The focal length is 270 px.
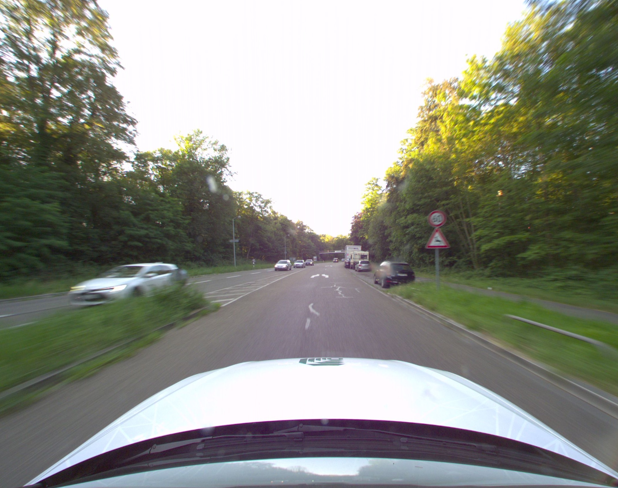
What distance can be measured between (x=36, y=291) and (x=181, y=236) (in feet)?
67.6

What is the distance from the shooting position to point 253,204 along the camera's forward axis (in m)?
65.0

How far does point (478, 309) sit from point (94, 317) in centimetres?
833

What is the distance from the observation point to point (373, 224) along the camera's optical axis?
41.1 meters

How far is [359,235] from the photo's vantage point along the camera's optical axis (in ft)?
183

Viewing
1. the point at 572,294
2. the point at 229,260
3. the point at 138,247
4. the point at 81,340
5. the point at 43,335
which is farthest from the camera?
the point at 229,260

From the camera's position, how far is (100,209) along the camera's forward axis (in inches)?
979

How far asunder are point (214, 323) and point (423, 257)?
22934mm

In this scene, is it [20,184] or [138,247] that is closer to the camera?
[20,184]

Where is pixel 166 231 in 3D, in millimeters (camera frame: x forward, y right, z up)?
(27785, -14406, 1154)

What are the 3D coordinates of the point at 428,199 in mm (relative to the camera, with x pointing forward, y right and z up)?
(20110, 9044, 3256)

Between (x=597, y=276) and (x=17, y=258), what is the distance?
29.4m

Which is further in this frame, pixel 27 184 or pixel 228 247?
pixel 228 247

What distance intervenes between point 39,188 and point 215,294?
19677 millimetres

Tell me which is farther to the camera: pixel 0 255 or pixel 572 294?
pixel 0 255

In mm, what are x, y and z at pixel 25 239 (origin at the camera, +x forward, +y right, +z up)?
(17369, -17659, 240)

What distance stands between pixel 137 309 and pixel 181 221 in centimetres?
3000

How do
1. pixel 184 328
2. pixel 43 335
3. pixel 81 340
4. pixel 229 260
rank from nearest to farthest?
pixel 43 335 < pixel 81 340 < pixel 184 328 < pixel 229 260

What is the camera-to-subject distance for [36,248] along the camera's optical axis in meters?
17.4

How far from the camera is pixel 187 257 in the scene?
3748 centimetres

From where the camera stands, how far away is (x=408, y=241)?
95.8ft

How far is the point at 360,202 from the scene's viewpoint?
63895 millimetres

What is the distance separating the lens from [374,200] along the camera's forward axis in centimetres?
5101
